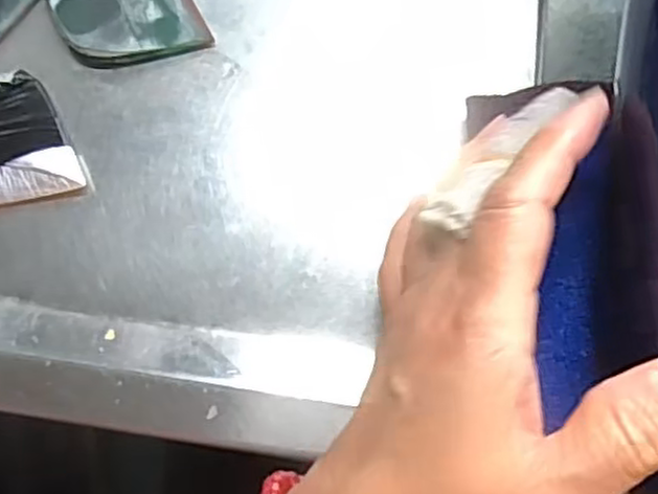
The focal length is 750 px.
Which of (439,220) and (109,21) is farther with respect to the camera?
(109,21)

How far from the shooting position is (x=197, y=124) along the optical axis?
1.057ft

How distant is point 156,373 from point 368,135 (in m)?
0.134

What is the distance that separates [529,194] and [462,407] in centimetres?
6.1

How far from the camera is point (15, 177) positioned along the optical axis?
31.6 cm

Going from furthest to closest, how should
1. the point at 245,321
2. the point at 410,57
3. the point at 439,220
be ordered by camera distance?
1. the point at 410,57
2. the point at 245,321
3. the point at 439,220

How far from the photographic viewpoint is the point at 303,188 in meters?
0.317

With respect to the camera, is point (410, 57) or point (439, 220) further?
point (410, 57)

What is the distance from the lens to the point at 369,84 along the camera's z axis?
0.331 meters

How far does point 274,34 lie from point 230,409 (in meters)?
0.165

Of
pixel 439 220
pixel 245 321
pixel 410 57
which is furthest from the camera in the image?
pixel 410 57

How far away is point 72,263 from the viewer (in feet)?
1.023

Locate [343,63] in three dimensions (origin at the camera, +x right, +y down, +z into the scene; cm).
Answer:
(0.6, -8.2, 33.3)

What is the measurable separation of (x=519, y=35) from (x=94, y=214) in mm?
201

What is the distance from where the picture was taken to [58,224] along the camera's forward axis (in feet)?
1.039

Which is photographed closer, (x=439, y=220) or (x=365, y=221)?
(x=439, y=220)

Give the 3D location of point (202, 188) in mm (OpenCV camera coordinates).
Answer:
(-54, -25, 317)

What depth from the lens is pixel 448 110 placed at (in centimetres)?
32.3

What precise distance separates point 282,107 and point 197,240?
0.231ft

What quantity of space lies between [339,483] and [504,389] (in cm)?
5.4

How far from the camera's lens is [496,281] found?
204mm

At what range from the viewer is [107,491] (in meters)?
0.864

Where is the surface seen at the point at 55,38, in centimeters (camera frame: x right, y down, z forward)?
(-12.4, -9.5, 33.1)
